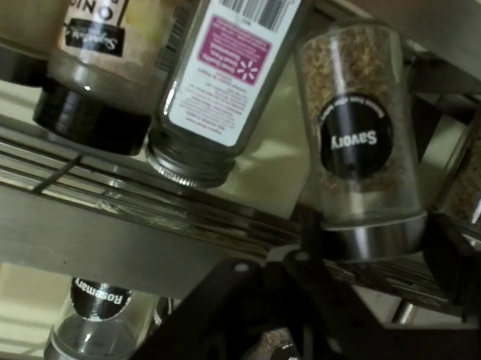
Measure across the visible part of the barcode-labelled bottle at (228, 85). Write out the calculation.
Real size ~ 4.0 cm
Opposite edges: (174, 62), (267, 102)
Size in pixels = sqrt((267 - 174)**2 + (102 - 62)**2) = 101 px
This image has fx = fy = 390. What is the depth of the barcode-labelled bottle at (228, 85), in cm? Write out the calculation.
Distance from the camera = focal length * real size / size in pixels = 390 * 4.0 / 101 = 15.4 cm
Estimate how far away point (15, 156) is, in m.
0.171
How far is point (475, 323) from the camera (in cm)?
10.4
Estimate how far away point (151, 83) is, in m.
0.161
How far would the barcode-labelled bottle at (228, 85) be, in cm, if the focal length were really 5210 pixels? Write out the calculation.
Distance from the camera = focal length * real size / size in pixels = 5210 * 4.0 / 101 = 206.3 cm
